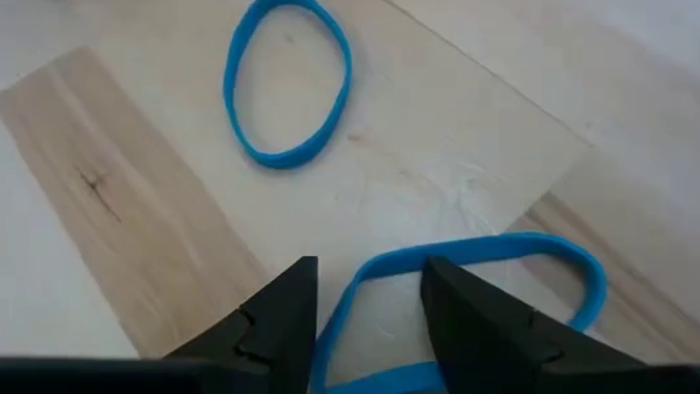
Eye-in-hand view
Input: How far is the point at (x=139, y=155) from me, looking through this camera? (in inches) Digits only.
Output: 5.0
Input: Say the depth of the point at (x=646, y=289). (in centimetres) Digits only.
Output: 10.5
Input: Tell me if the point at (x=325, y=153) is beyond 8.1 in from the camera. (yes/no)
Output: No
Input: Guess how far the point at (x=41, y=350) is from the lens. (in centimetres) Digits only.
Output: 10.4
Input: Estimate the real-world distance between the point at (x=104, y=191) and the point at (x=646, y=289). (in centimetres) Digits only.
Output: 14.6
